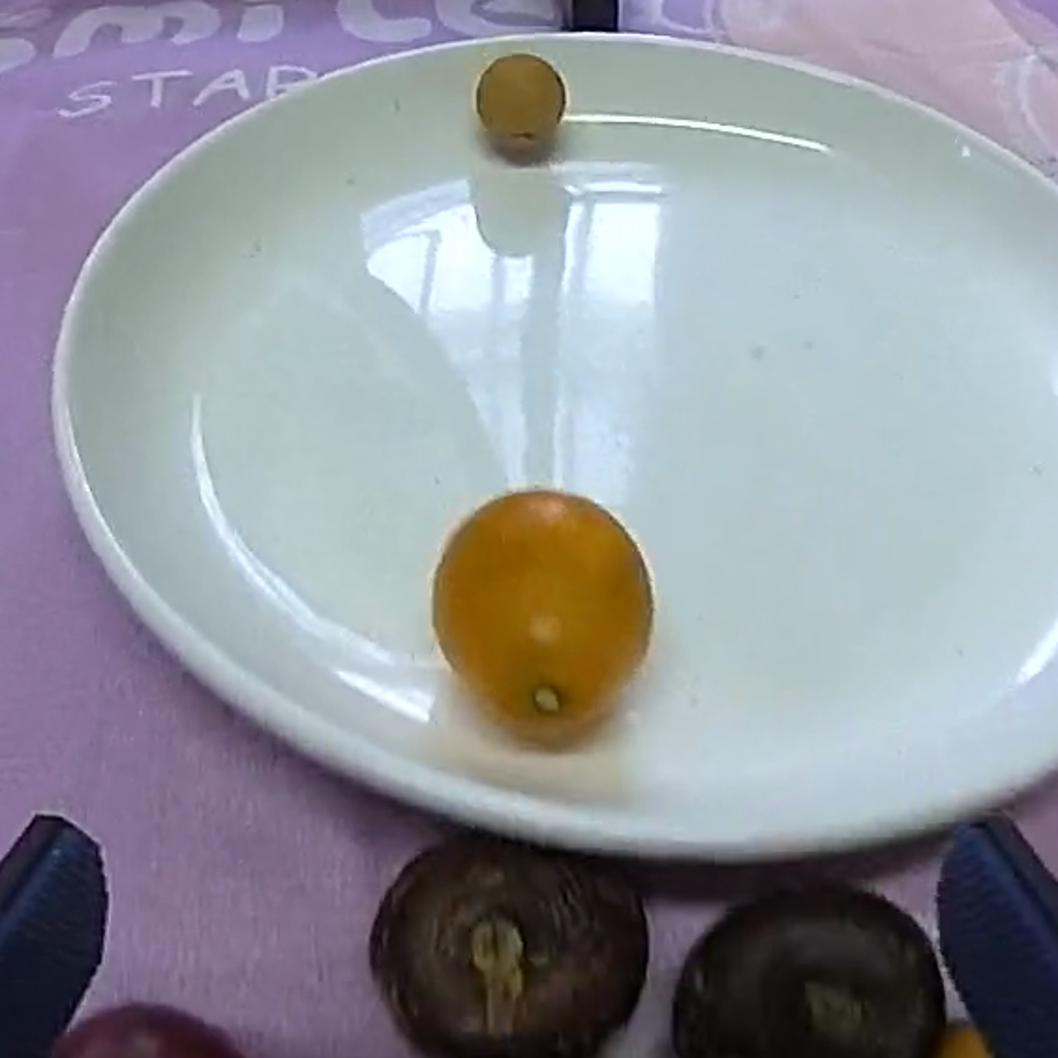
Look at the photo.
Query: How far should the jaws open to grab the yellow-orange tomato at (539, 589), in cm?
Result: 3.6 cm
